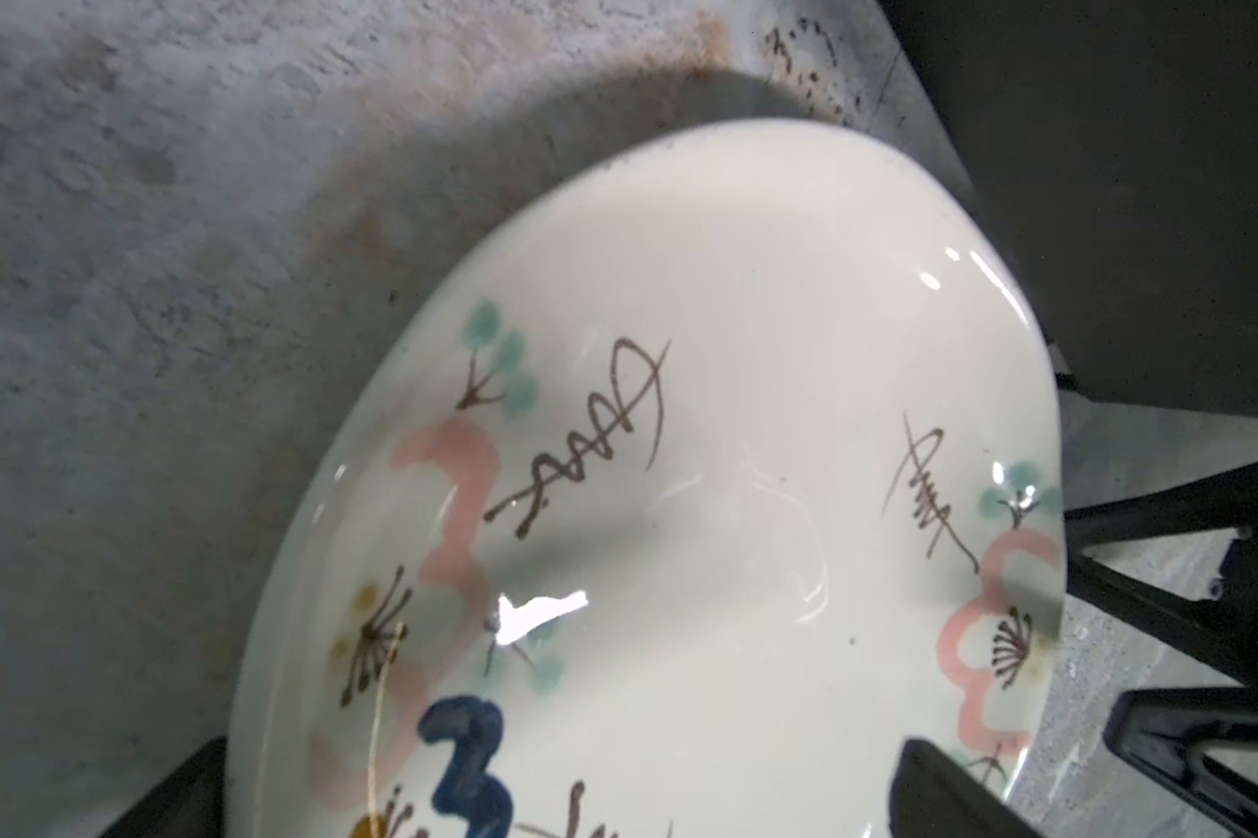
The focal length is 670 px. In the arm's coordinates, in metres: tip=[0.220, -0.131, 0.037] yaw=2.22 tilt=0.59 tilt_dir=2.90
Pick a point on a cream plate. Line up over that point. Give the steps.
Cream plate: at (671, 553)
Going straight down, the gripper lands at: (500, 688)
Gap right in the picture ≈ 0.037 m
Gap up in the picture ≈ 0.016 m
Picture right, in the arm's axes = (cos(yaw), sin(yaw)) = (cos(2.22), sin(2.22)) = (-0.605, 0.797)
Picture up, in the arm's axes = (-sin(yaw), cos(yaw)) = (-0.797, -0.605)
Move = gap right × picture right + gap up × picture up = 0.037 × (-0.605, 0.797) + 0.016 × (-0.797, -0.605) = (-0.035, 0.020) m
Goal = tip + move = (0.220, -0.131) + (-0.035, 0.020) = (0.185, -0.111) m
Length of the move = √((-0.035)² + 0.020²) = 0.040 m
Lined up already (within 0.02 m)? 0.040 ≥ 0.02, so no
